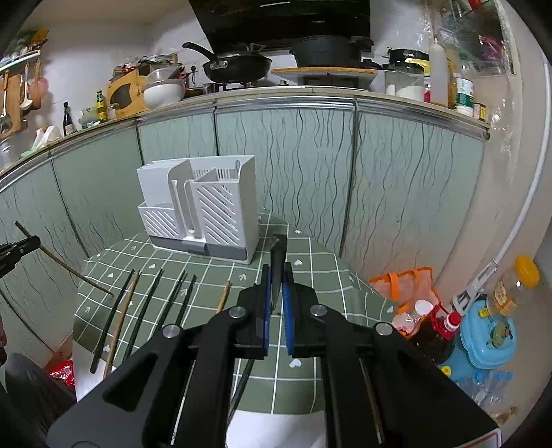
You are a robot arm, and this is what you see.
Please tell me whether pixel [196, 223] or pixel [437, 160] is farther from the camera. Format: JSON Answer: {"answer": "pixel [437, 160]"}
distance camera pixel [327, 199]
In m, please. No need to be exact. Format: JSON Answer: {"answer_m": 0.66}
Tell me how far into the scene pixel [253, 56] sits, measured from the camera. In m, please. No need to be exact. Format: JSON Answer: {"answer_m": 0.70}
Is pixel [140, 63] more distant from the camera than 0.5 m? Format: JSON Answer: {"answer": true}
Between pixel [327, 199] and pixel [437, 160], how far is it (m)? No need to be exact. Format: JSON Answer: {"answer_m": 0.38}
